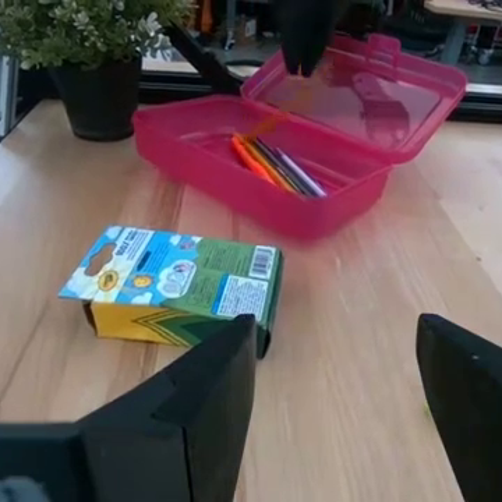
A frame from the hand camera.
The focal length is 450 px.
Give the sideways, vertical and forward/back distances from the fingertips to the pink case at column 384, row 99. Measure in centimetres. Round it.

right by 8 / up by 4 / forward by 39

